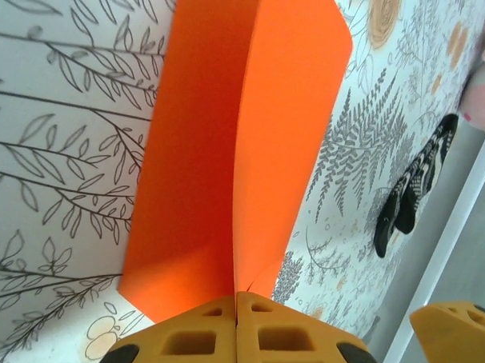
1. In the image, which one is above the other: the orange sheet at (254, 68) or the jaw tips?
The orange sheet at (254, 68)
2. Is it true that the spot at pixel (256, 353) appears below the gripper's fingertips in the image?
Yes
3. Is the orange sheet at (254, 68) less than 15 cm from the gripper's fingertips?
Yes
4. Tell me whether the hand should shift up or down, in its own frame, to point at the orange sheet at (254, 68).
Up
